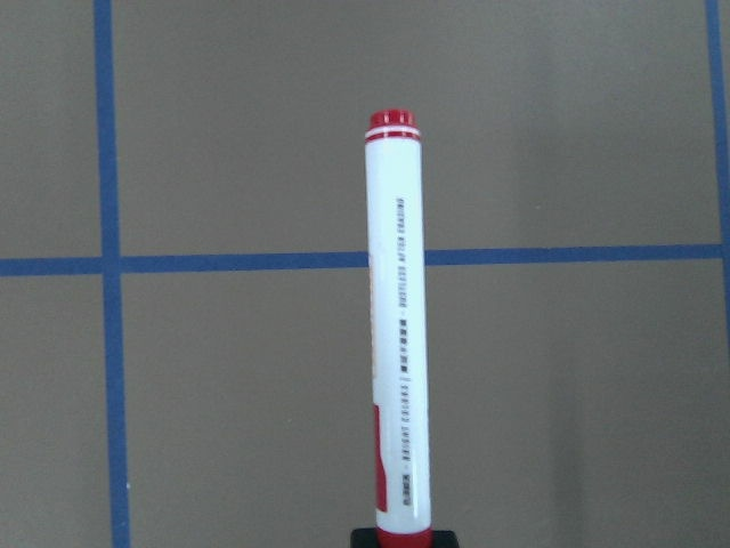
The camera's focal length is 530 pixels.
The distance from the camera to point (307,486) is 321 millimetres.
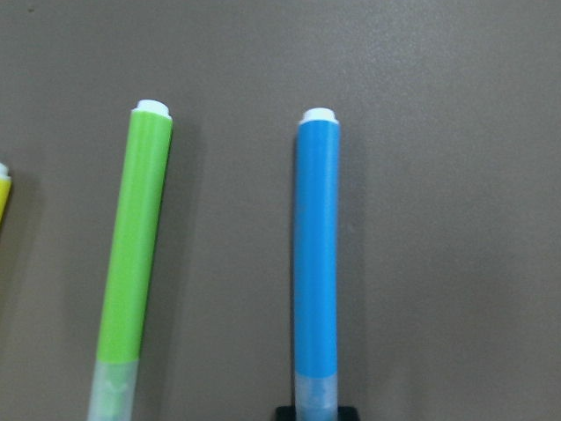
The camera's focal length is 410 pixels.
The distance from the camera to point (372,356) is 156 millimetres.
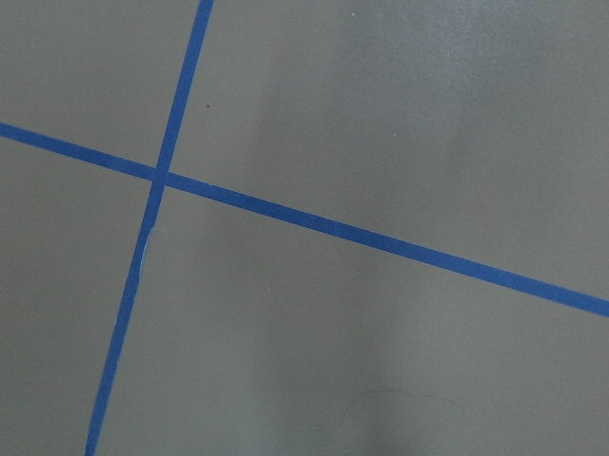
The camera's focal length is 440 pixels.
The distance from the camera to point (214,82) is 306 millimetres.
